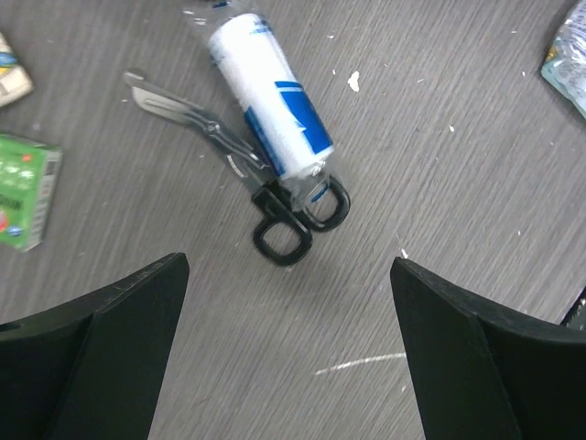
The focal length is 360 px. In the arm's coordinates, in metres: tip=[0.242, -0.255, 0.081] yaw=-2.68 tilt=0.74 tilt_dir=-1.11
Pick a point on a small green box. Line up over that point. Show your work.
Small green box: pixel (29, 164)
Spot straight below the gripper: (289, 233)
Error right in the picture ≈ -0.140 m
Error up in the picture ≈ 0.040 m
Picture right, in the arm's axes = (cos(yaw), sin(yaw)) = (cos(-2.68), sin(-2.68)) = (-0.895, -0.445)
Picture up, in the arm's axes = (-sin(yaw), cos(yaw)) = (0.445, -0.895)
Move = error right * picture right + error up * picture up = -0.140 * (-0.895, -0.445) + 0.040 * (0.445, -0.895) = (0.143, 0.027) m
New position = tip + move = (0.242, -0.255) + (0.143, 0.027) = (0.385, -0.228) m
Distance to move = sqrt(0.143^2 + 0.027^2) = 0.146 m
Lined up before moving (within 0.02 m)? 0.146 >= 0.02, so no
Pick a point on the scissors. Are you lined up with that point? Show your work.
Scissors: pixel (244, 159)
Spot straight below the gripper: (289, 233)
Error right in the picture ≈ -0.026 m
Error up in the picture ≈ 0.043 m
Picture right, in the arm's axes = (cos(yaw), sin(yaw)) = (cos(-2.68), sin(-2.68)) = (-0.895, -0.445)
Picture up, in the arm's axes = (-sin(yaw), cos(yaw)) = (0.445, -0.895)
Move = error right * picture right + error up * picture up = -0.026 * (-0.895, -0.445) + 0.043 * (0.445, -0.895) = (0.042, -0.027) m
New position = tip + move = (0.242, -0.255) + (0.042, -0.027) = (0.284, -0.282) m
Distance to move = sqrt(0.042^2 + (-0.027)^2) = 0.050 m
Lined up (within 0.02 m)? 0.050 >= 0.02, so no
